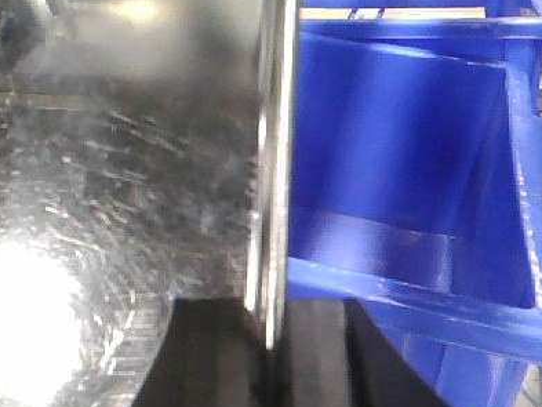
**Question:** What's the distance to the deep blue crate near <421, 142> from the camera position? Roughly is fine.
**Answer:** 0.62 m.

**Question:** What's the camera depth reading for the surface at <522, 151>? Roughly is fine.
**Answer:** 0.42 m.

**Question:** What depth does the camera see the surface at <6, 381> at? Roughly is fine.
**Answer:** 0.17 m.

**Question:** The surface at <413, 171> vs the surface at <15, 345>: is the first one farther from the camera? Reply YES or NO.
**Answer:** YES.

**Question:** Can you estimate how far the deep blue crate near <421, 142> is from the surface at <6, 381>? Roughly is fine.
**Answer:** 0.50 m.

